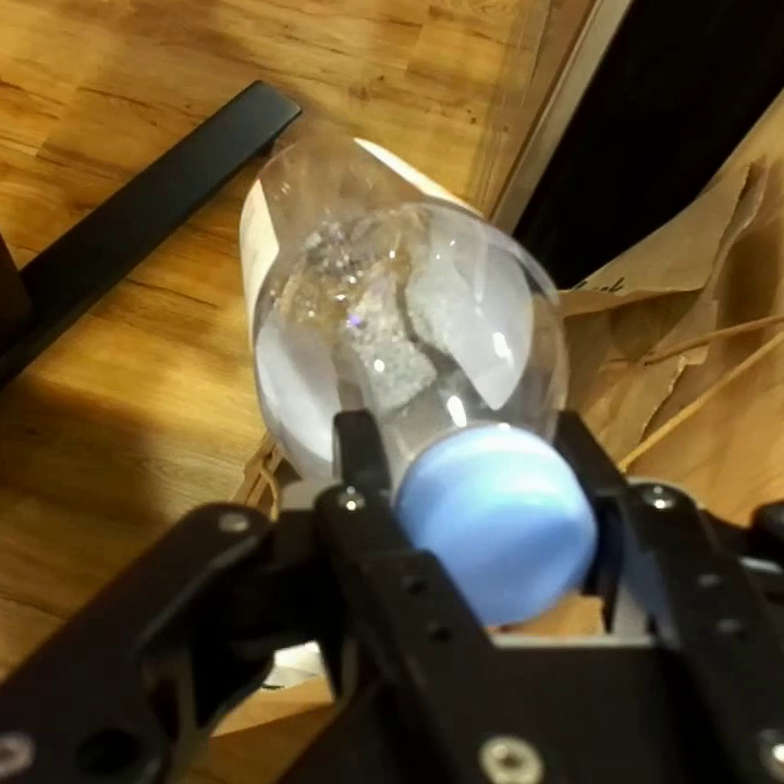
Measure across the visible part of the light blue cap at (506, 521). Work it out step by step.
Physical span ~ 3.4 cm
Edge pixels: (439, 443), (568, 593)
Span in pixels = sqrt((568 - 439)**2 + (593 - 443)**2) = 198 px
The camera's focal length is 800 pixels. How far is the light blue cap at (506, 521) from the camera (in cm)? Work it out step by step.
Distance from the camera = focal length * physical span / span in pixels = 800 * 3.4 / 198 = 13.7 cm
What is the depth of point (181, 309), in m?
0.995
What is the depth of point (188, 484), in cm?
90.3
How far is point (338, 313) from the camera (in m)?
0.183
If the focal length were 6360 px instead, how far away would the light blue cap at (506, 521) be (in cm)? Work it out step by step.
Distance from the camera = focal length * physical span / span in pixels = 6360 * 3.4 / 198 = 109.2 cm
